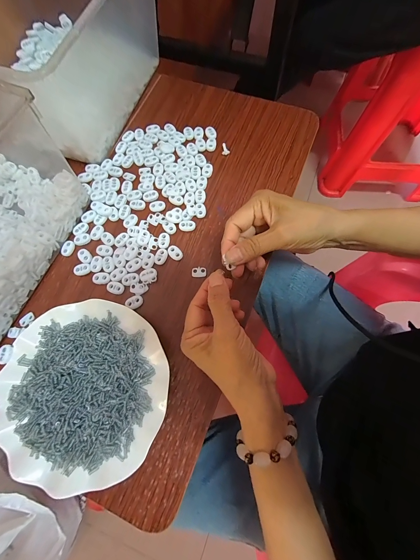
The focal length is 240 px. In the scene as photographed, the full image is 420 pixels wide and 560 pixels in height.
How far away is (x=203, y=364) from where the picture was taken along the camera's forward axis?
22.0cm

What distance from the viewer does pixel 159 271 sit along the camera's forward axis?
1.026 feet

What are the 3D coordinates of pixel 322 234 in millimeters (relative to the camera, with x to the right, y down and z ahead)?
(111, -45, 236)

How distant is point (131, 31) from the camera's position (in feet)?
1.277

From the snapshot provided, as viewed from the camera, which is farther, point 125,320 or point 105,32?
point 105,32

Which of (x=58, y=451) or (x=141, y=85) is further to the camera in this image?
(x=141, y=85)

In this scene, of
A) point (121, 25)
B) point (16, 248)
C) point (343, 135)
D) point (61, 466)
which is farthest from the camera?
point (343, 135)

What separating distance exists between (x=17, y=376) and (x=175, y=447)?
193 millimetres

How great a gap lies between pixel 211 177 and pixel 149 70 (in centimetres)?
24.7

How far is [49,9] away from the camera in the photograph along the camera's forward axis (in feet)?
1.434

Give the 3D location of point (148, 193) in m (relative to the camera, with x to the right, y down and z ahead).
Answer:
(-0.089, -0.124, 0.344)

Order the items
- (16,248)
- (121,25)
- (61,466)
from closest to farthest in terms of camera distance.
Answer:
(61,466) → (16,248) → (121,25)

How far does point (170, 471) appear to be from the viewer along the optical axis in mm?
251

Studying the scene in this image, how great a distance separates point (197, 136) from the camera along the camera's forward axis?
369mm

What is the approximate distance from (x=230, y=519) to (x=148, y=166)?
0.503 metres

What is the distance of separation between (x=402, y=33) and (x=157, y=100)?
0.630 m

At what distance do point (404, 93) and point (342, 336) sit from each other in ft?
2.254

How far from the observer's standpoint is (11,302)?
11.23 inches

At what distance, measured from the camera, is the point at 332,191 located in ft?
2.934

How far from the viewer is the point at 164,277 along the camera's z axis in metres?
0.311

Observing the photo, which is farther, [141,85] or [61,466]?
[141,85]

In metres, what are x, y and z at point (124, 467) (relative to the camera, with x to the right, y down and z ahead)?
(-0.083, 0.183, 0.232)

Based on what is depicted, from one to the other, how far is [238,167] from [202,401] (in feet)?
1.055
